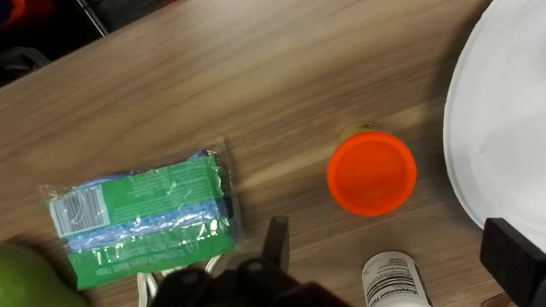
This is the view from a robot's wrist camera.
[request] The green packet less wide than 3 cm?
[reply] no
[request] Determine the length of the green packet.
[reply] about 11.9 cm
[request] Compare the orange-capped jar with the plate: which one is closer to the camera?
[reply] the orange-capped jar
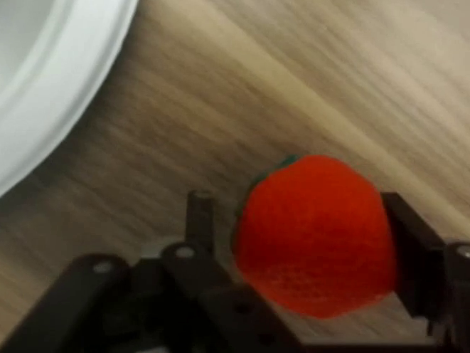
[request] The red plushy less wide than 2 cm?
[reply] no
